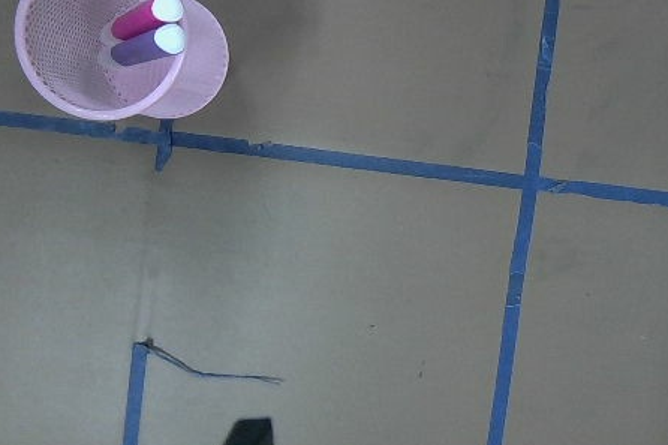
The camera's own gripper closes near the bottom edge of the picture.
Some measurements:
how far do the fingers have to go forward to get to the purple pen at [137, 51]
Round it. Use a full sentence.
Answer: The remaining forward travel before the fingers are even with the purple pen at [137, 51] is 9 inches.
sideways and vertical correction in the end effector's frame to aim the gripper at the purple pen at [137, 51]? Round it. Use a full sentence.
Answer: It's 7 inches to the left and 4 inches up in the gripper's frame.
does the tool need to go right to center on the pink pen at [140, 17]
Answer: no
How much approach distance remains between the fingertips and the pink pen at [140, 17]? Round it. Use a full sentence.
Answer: The approach-axis offset between the TCP and the pink pen at [140, 17] is 9 inches.
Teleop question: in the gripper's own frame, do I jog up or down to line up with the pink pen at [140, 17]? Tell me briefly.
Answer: The gripper should go up.
